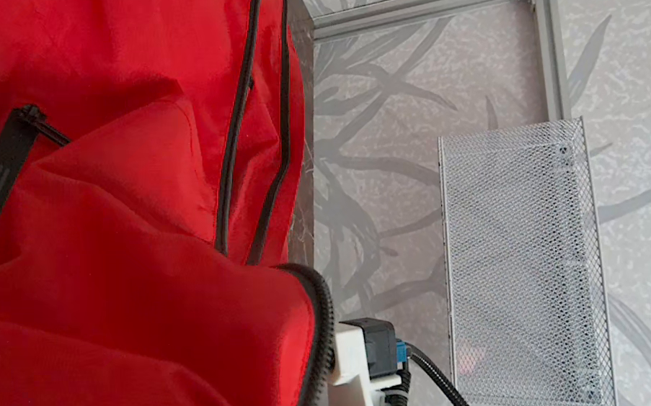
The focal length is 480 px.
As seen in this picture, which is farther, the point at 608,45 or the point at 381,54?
the point at 381,54

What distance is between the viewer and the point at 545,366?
0.70 metres

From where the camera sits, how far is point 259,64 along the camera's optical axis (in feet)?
1.56

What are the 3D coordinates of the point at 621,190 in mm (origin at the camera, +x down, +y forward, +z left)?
(-15, 761, -416)

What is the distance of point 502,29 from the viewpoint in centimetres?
85.2

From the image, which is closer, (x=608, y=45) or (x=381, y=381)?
(x=381, y=381)

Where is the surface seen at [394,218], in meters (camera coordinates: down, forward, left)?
(0.026, 0.833, -0.108)

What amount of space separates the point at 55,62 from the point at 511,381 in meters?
0.68

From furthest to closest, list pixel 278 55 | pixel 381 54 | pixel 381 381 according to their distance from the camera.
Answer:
1. pixel 381 54
2. pixel 278 55
3. pixel 381 381

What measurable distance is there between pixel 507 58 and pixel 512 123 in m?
0.10

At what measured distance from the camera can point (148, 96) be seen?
291 millimetres

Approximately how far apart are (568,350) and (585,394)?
5.4 centimetres

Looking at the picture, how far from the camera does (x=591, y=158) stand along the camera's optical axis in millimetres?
780

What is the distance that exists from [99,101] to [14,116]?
0.06 meters

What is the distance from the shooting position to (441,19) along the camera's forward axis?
2.903 ft

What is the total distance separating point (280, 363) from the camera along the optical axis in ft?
0.33

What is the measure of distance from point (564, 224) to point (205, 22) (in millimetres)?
594

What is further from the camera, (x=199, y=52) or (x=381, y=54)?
(x=381, y=54)

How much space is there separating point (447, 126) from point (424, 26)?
0.584 ft

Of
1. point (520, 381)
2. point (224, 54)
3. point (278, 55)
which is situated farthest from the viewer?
point (520, 381)

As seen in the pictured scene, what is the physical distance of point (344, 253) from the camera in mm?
840

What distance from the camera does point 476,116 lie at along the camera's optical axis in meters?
0.84

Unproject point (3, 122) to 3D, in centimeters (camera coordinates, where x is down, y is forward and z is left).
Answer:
(-3.3, 19.8, 14.2)
